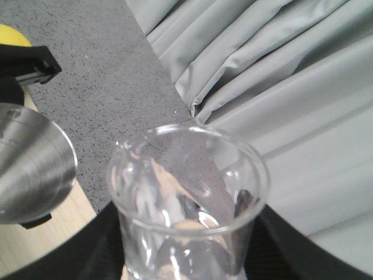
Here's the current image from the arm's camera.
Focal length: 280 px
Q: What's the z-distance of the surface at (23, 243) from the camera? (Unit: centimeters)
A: Roughly 25.2 cm.
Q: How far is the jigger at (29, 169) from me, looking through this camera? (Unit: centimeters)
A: The camera is 12.0 cm from the jigger at (29, 169).
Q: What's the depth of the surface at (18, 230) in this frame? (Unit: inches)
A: 10.0 in, roughly.
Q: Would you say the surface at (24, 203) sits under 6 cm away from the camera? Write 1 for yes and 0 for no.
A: 0
